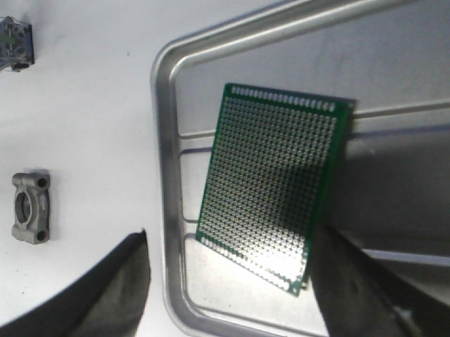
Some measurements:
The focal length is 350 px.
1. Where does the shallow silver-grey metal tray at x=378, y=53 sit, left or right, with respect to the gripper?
right
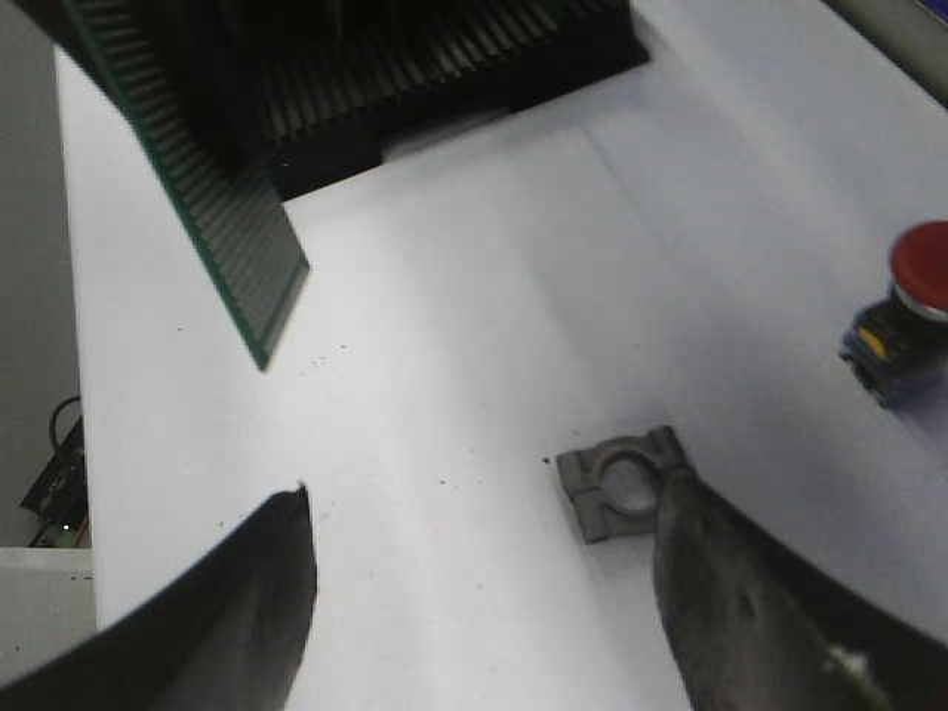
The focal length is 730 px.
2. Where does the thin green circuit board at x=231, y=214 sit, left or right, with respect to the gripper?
left
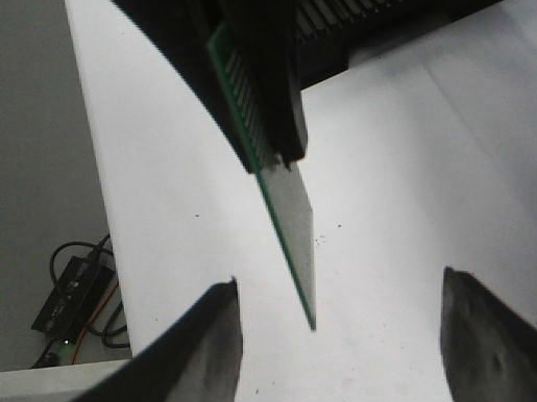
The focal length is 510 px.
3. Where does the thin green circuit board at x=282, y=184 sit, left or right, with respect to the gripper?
left
